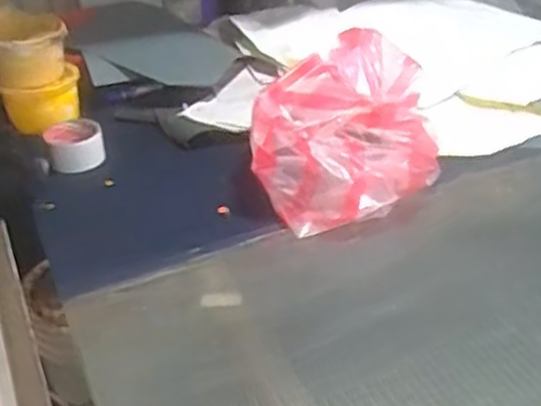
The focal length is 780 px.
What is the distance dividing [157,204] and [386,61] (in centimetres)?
38.2

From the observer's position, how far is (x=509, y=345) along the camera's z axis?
0.801 metres

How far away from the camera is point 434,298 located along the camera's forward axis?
86.7cm

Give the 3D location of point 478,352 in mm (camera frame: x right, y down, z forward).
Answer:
(208, 150, 792)

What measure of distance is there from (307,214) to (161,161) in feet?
0.957

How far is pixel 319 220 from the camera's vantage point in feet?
3.265

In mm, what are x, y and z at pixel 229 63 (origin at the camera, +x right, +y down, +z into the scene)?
(-74, -252, 1409)

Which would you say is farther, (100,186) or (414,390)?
(100,186)

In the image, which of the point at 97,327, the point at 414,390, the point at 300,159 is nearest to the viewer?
the point at 414,390

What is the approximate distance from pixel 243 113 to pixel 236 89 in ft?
0.380

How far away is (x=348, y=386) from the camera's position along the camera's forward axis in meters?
0.769

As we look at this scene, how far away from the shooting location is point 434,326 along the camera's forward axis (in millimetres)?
829

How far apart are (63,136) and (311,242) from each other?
0.447 meters

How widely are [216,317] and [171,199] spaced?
315mm

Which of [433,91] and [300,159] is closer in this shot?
[300,159]

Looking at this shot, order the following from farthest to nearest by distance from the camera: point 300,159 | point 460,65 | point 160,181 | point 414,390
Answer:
point 460,65 > point 160,181 > point 300,159 > point 414,390

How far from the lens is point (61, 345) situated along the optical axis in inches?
62.46

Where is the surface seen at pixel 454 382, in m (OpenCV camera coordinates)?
(0.178, 0.173, 0.764)

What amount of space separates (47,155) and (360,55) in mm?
477

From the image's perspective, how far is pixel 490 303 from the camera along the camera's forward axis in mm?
850

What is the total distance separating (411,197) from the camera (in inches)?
40.34

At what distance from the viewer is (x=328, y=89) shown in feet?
3.511

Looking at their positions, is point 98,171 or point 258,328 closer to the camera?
point 258,328
